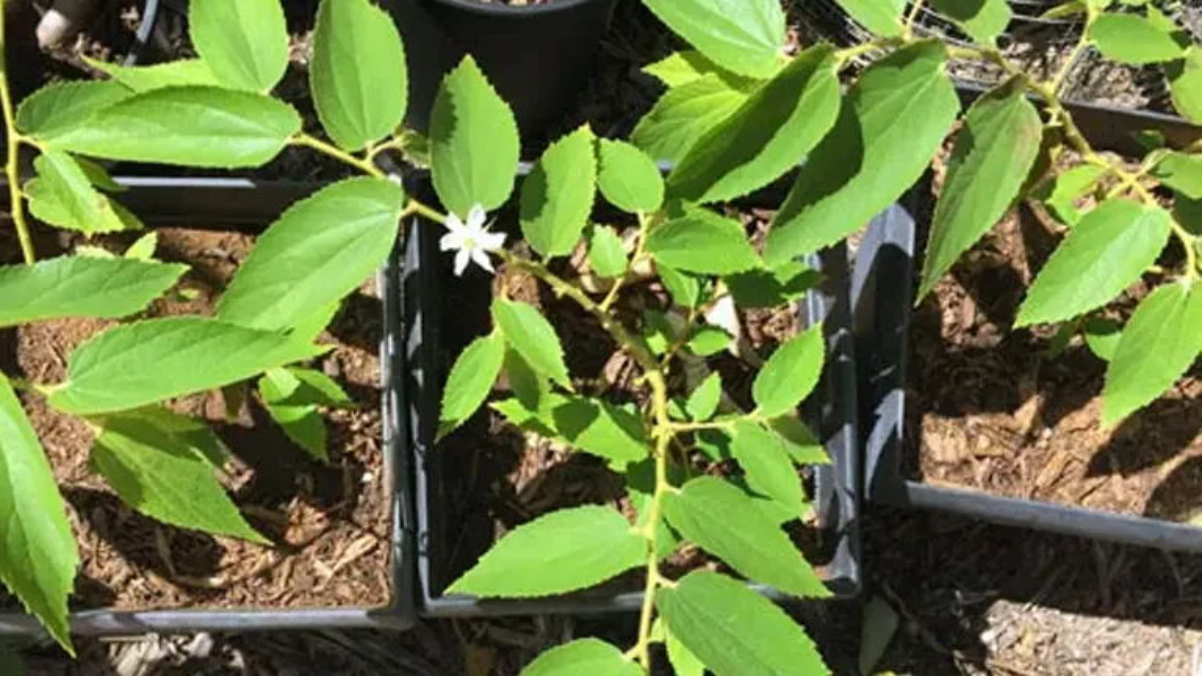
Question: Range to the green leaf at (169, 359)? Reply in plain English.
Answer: The green leaf at (169, 359) is at a depth of 62.6cm.

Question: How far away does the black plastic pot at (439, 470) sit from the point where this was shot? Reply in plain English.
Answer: In this image, the depth of the black plastic pot at (439, 470) is roughly 83.3cm.

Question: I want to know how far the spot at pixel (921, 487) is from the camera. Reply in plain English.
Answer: The distance from the camera to the spot at pixel (921, 487) is 82.4cm.

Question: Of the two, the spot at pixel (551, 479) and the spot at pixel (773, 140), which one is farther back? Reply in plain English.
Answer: When the spot at pixel (551, 479) and the spot at pixel (773, 140) are compared by camera distance, the farther is the spot at pixel (551, 479).

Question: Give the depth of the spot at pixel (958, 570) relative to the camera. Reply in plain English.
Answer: From the lens, the spot at pixel (958, 570) is about 94.6cm away.

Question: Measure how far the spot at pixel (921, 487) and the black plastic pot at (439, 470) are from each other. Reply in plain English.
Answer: The segment joining the spot at pixel (921, 487) and the black plastic pot at (439, 470) has a length of 17.9cm.

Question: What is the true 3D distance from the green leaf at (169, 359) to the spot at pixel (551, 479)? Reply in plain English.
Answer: Measured in 3D, the distance from the green leaf at (169, 359) to the spot at pixel (551, 479) is 24.6cm.

